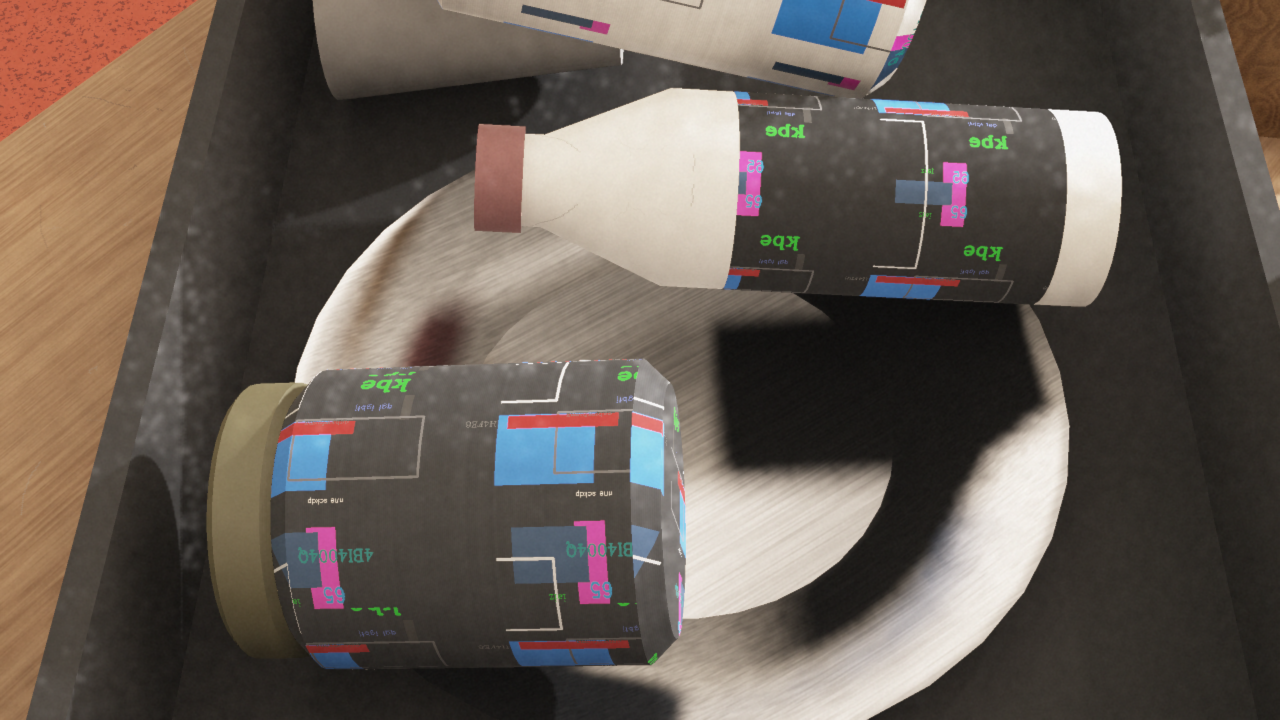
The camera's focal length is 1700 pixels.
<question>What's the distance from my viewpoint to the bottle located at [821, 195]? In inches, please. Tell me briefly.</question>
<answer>The z-distance from the camera to the bottle located at [821, 195] is 18.0 inches.</answer>
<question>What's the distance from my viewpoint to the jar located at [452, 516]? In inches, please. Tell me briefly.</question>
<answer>The z-distance from the camera to the jar located at [452, 516] is 14.8 inches.</answer>
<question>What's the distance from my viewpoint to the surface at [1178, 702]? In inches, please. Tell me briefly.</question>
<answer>The z-distance from the camera to the surface at [1178, 702] is 17.5 inches.</answer>
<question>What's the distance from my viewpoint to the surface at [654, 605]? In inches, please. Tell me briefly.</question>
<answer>The z-distance from the camera to the surface at [654, 605] is 14.9 inches.</answer>
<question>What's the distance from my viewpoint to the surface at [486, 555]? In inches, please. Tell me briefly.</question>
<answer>The z-distance from the camera to the surface at [486, 555] is 14.7 inches.</answer>
